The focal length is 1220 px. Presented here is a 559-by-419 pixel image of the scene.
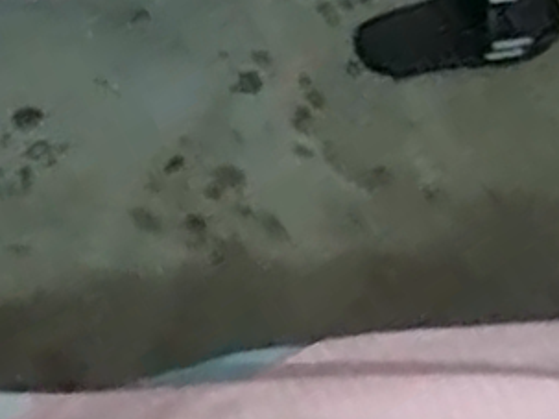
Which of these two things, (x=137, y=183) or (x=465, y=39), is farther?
(x=465, y=39)

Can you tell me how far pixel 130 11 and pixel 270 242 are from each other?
32.4 cm

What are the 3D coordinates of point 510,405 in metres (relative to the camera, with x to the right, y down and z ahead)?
(0.115, 0.099, 0.642)

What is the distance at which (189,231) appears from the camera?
4.198 feet

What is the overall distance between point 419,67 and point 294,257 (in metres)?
0.297

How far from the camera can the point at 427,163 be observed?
4.510 ft

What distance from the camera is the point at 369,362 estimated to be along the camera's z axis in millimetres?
666

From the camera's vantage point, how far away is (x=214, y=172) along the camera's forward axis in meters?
1.322

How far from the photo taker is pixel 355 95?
1.387 meters

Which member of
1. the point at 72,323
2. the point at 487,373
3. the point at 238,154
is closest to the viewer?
the point at 487,373

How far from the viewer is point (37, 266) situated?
1237mm

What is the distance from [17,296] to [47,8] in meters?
0.347

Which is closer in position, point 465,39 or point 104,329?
point 104,329

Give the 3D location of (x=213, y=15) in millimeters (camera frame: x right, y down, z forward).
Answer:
(-77, -225, 1421)

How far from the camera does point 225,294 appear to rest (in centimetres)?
125.2

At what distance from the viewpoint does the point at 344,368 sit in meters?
0.659

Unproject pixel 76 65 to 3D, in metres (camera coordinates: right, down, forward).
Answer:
(-0.224, -0.160, 1.339)

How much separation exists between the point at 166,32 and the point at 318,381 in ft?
2.708

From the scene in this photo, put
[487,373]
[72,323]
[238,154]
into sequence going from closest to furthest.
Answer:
1. [487,373]
2. [72,323]
3. [238,154]

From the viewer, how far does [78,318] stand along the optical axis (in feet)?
3.999

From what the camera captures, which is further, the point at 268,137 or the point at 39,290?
the point at 268,137

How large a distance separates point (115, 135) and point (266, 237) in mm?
197

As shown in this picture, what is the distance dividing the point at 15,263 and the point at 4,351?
101 mm
